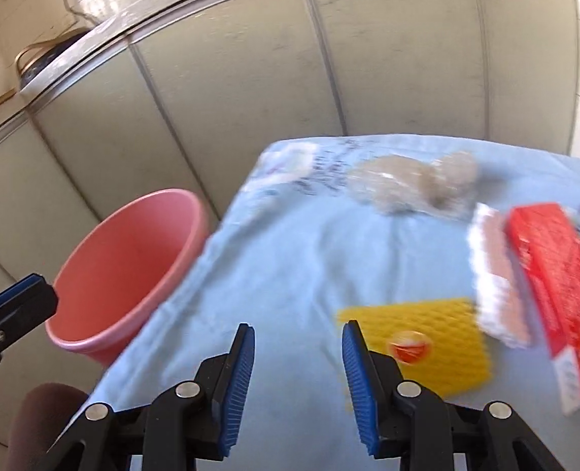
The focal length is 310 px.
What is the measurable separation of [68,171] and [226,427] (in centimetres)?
95.3

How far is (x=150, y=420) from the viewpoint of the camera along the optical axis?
0.062 m

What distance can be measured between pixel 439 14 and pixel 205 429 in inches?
30.76

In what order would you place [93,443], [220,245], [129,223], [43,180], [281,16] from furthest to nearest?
[43,180] → [281,16] → [129,223] → [220,245] → [93,443]

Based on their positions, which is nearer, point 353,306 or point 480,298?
point 480,298

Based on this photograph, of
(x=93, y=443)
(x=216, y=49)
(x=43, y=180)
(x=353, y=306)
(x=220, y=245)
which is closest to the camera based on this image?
(x=93, y=443)

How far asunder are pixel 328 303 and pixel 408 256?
0.064 meters

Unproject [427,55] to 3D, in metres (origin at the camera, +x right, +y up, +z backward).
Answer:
(0.309, 0.416, -0.577)

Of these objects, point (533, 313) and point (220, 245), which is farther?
point (220, 245)

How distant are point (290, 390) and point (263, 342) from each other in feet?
0.125

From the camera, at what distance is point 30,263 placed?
0.563 metres

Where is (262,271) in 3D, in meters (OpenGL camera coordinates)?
(-0.021, -0.027, -0.232)

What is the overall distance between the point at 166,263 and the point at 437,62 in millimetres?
699

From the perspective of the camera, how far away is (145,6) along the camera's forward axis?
1.556 feet

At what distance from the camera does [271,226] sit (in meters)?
0.264

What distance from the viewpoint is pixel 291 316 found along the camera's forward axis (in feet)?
0.644

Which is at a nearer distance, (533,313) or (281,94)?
(533,313)

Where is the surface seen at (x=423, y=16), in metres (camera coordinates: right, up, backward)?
(0.286, 0.485, -0.514)

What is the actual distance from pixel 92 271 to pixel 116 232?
0.063m

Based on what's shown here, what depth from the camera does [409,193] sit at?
0.669 feet

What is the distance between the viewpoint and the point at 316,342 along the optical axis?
17.6 centimetres

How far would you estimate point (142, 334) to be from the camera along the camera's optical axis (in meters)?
0.210

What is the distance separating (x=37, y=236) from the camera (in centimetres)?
60.2
